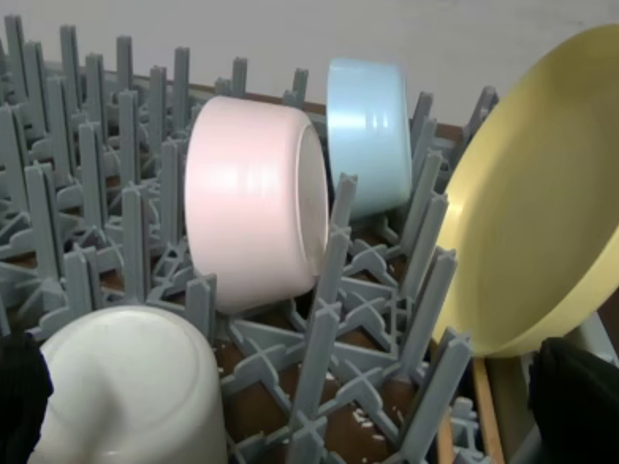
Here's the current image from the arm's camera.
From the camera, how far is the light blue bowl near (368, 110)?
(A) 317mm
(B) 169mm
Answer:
(A) 317mm
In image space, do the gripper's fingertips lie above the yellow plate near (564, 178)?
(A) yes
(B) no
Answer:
(B) no
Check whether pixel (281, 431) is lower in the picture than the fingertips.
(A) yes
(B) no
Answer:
(A) yes
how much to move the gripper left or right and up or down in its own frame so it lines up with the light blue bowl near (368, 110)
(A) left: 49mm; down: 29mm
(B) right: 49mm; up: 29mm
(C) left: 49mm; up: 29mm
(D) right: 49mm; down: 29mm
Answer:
(D) right: 49mm; down: 29mm
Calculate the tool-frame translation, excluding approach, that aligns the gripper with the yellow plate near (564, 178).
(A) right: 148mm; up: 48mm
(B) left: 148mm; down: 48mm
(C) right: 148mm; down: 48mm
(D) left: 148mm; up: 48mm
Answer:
(C) right: 148mm; down: 48mm
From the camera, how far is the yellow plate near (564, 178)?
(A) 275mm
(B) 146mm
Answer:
(A) 275mm
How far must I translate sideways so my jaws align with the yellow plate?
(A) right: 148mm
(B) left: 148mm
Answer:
(A) right: 148mm
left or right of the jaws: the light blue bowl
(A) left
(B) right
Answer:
(B) right
